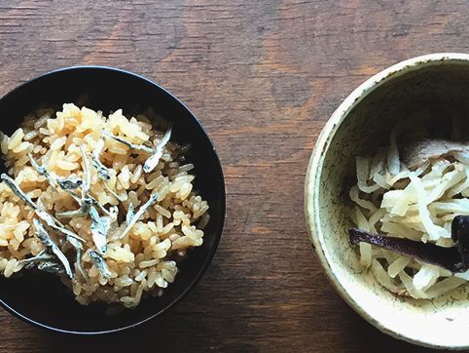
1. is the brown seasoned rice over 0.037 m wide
yes
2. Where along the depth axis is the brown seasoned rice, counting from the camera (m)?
0.509 m
